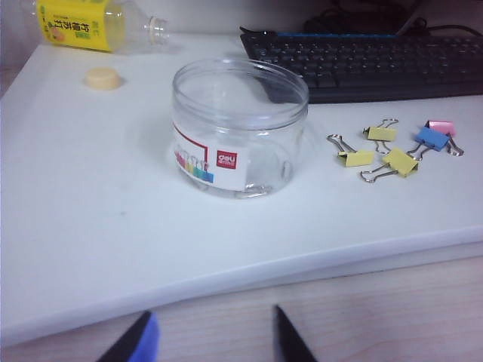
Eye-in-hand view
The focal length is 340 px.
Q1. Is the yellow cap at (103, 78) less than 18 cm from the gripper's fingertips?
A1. no

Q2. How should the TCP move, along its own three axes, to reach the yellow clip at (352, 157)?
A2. 9.6 cm to the right; 4.4 cm down; 20.0 cm forward

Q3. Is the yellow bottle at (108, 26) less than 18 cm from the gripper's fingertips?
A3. no

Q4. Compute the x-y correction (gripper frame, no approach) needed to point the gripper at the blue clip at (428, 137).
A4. 17.9 cm to the right; 4.3 cm down

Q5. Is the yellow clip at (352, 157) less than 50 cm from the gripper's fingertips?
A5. yes

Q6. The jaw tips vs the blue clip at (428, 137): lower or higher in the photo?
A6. lower

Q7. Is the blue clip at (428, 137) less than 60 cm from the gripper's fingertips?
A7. yes

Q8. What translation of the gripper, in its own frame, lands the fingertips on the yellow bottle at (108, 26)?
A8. 16.4 cm to the left; 4.2 cm up; 39.1 cm forward

